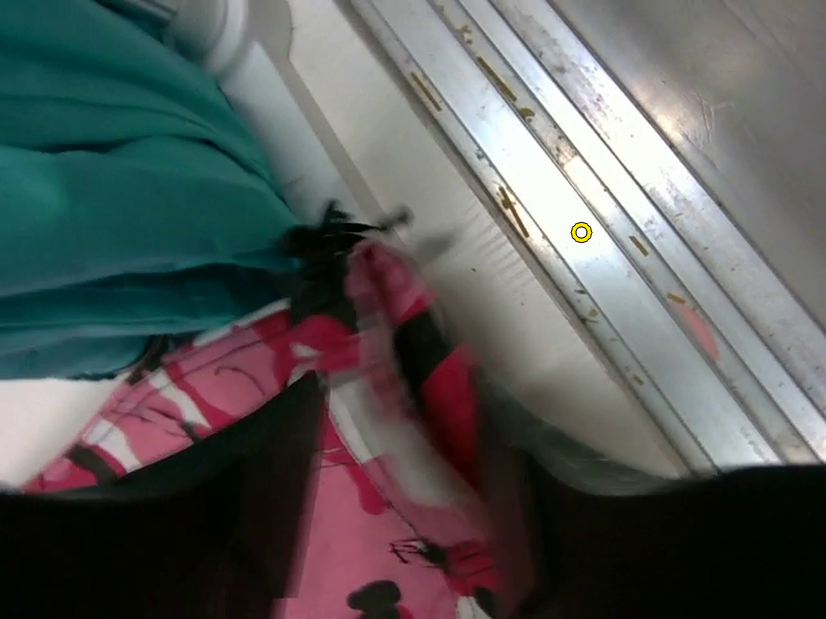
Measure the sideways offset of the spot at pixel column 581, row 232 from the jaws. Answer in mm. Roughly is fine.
Right by 72 millimeters.
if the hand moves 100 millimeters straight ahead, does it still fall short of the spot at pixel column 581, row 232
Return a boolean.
False
